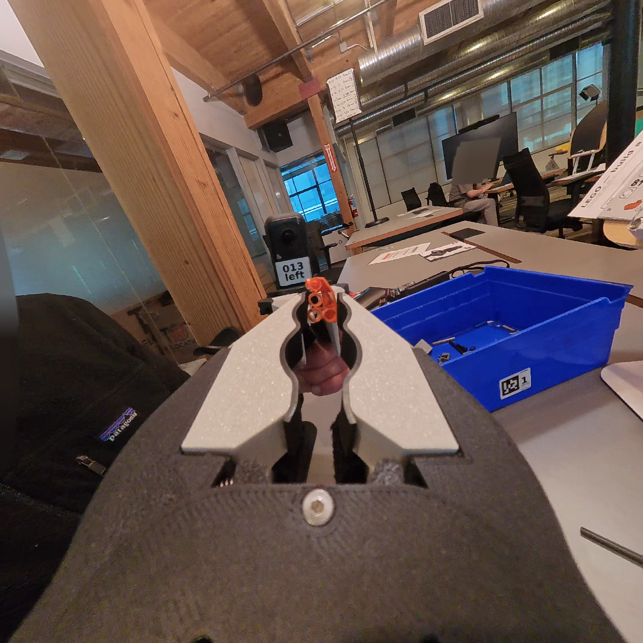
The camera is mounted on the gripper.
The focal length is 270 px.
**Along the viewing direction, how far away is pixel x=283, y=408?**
I'd say 72 mm.

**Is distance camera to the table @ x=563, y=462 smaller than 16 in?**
yep

